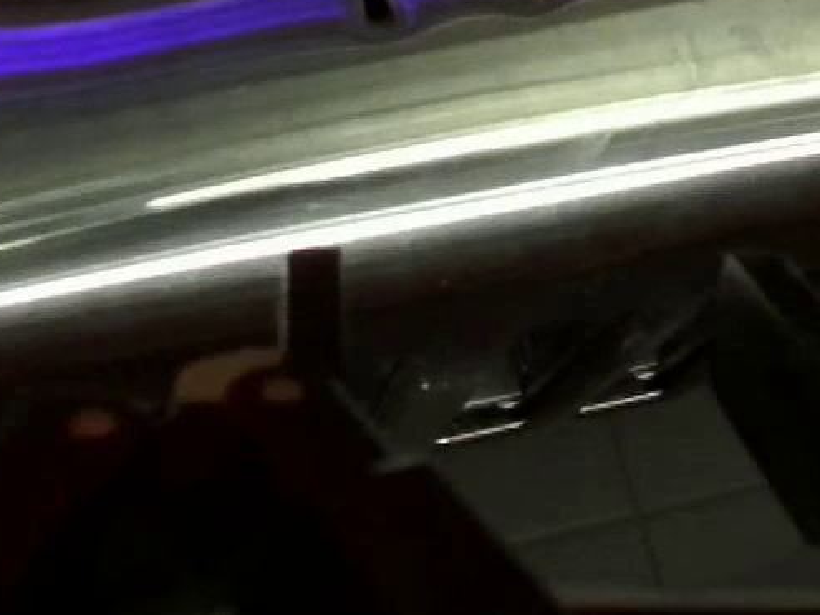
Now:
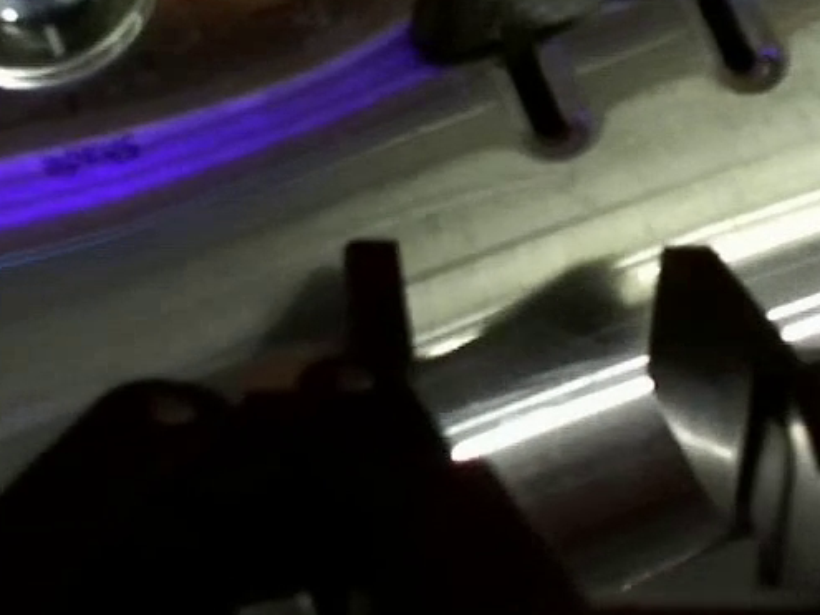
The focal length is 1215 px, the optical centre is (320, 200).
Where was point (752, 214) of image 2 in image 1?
[508, 92]
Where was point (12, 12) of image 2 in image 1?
out of view
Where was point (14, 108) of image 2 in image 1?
out of view
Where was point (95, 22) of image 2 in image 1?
out of view
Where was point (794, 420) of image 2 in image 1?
on the gripper
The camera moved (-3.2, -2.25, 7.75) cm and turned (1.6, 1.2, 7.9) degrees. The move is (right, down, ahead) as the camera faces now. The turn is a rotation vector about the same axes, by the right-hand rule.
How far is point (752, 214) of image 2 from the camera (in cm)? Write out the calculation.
Match in image 1: (508, 92)
Lens distortion: small
With the camera's turn undone = (508, 92) rotated by (-1.6, -1.2, -7.9) degrees = (467, 103)
Parallax in x = 467 - 752 = -285 px
Pixels from centre = 467 - 320 = 147 px
Depth = (focal length × move right - pixels from centre × move ahead) / parallax = (1215 × (-3.2) - 147 × 7.75) / (-285) = (-3888 - 1139.25) / (-285) = -5027.25 / (-285) = 17.6 cm
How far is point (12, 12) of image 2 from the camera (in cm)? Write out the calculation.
Match in image 1: out of view, so can't triangulate
Depth ≈ 16.6 cm
